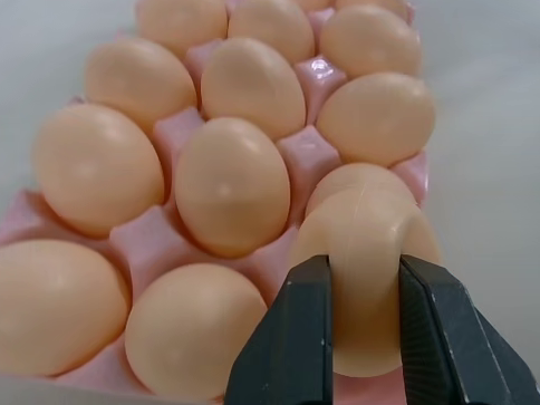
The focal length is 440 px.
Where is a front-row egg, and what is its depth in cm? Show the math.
Pixel: (52, 301)
Edge pixels: (51, 240), (51, 375)
Size in the image = 375 - 240 = 135 px
Actual size ≈ 3.8 cm
Distance from the camera = focal length × actual size / size in the image = 440 × 3.8 / 135 = 12.4 cm
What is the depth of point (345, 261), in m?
0.089
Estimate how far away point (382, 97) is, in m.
0.165
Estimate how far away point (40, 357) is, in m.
0.118
